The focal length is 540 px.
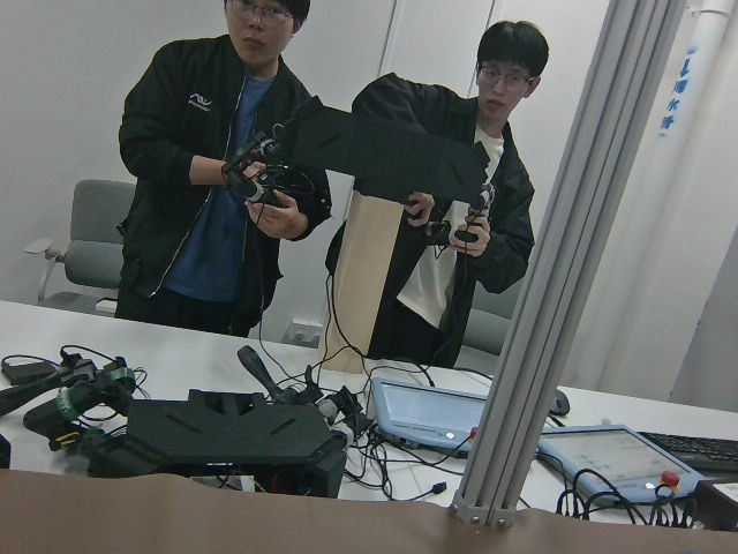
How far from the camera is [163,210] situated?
1.297 metres

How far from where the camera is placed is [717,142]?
2.258 meters

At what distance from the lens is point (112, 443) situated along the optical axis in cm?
55.2

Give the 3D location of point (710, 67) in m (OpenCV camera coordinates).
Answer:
(1.428, -0.889, 2.231)

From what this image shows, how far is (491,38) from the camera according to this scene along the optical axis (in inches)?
47.80

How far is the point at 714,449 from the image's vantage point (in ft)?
3.351

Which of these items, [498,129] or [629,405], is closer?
[629,405]

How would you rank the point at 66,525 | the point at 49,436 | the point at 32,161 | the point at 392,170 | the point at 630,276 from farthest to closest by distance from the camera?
the point at 630,276 → the point at 32,161 → the point at 392,170 → the point at 49,436 → the point at 66,525

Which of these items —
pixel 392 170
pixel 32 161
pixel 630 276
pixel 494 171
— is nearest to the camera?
pixel 392 170

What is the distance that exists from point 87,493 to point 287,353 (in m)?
0.640

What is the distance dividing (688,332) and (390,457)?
2018mm

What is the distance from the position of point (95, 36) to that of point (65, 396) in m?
2.016

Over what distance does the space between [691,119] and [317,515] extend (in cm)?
246.1

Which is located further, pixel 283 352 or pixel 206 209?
pixel 206 209

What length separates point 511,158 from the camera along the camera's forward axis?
1370 mm

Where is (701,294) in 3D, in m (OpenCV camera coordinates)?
(1.412, 0.063, 2.275)

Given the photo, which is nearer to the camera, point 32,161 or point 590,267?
point 590,267

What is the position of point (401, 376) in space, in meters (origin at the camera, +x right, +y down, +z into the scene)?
(0.066, 0.198, 1.096)

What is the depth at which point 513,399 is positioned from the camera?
539 mm

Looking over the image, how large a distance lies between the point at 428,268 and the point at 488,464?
796 mm

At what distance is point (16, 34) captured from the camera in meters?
2.089

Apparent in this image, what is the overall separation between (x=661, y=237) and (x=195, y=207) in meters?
2.109

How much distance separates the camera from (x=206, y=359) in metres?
1.022
